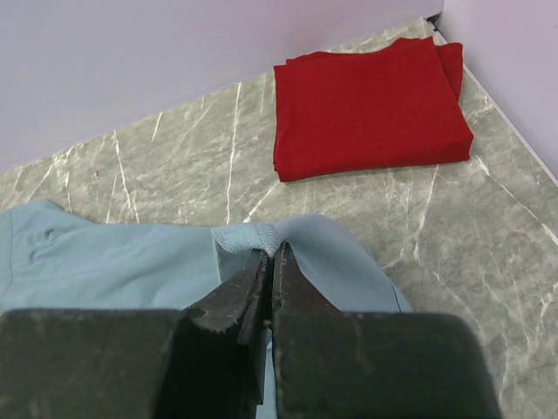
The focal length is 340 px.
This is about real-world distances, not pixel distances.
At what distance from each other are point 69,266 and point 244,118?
343mm

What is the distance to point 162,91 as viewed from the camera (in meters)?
0.572

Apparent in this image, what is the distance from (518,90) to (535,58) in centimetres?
5.2

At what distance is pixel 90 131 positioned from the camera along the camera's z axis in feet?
1.982

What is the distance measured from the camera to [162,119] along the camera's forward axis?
59.3 cm

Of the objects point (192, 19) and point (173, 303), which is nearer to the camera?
point (173, 303)

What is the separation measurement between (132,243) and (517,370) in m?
0.481

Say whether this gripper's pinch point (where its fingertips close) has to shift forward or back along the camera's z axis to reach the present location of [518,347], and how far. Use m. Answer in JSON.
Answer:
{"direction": "forward", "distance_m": 0.180}

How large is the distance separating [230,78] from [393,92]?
27.5cm

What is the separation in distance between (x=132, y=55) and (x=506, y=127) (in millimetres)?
535

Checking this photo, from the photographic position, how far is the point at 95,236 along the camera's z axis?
1.670ft

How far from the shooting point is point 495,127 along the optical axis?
1.451 feet

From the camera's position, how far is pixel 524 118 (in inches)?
17.87

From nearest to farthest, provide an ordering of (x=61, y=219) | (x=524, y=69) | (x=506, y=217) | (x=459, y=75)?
(x=506, y=217), (x=524, y=69), (x=459, y=75), (x=61, y=219)

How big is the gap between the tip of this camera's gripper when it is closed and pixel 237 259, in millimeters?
16

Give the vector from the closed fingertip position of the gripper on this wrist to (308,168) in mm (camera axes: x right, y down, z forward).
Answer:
(35, -70, 304)

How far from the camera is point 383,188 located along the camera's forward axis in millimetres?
439

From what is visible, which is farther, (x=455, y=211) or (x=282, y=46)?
(x=282, y=46)

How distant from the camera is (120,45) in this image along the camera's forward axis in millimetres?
491

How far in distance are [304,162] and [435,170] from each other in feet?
0.548

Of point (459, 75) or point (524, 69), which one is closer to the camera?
point (524, 69)

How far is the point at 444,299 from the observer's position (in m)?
0.364

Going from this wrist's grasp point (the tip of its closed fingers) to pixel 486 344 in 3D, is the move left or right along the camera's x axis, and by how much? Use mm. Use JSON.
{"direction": "right", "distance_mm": 205}

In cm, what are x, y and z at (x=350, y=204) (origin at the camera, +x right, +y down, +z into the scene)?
(8.4, -0.4, 43.9)

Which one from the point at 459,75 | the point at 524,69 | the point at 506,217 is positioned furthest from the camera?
the point at 459,75

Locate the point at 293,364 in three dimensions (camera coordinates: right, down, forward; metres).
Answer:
(0.001, 0.014, 0.031)

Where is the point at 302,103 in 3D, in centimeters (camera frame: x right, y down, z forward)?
(2.4, -15.3, 50.3)
